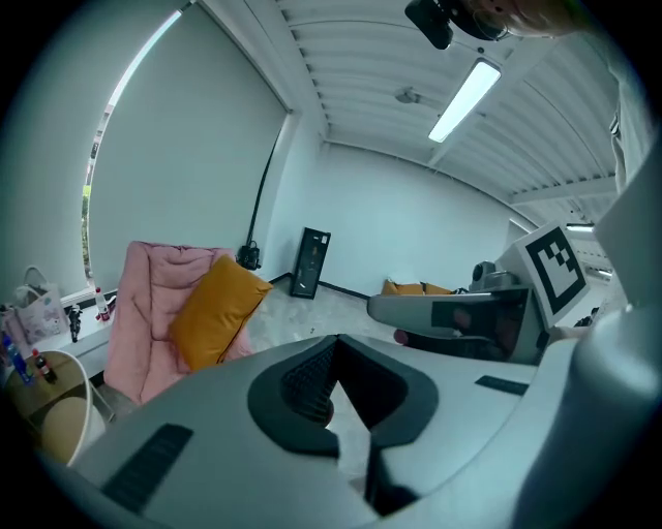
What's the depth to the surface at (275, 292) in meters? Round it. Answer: Roughly 2.2 meters.
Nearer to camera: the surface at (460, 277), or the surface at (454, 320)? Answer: The closer one is the surface at (454, 320).
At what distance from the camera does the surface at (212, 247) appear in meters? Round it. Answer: 1.4 meters from the camera.
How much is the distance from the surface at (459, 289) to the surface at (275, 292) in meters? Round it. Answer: Close to 3.0 meters.
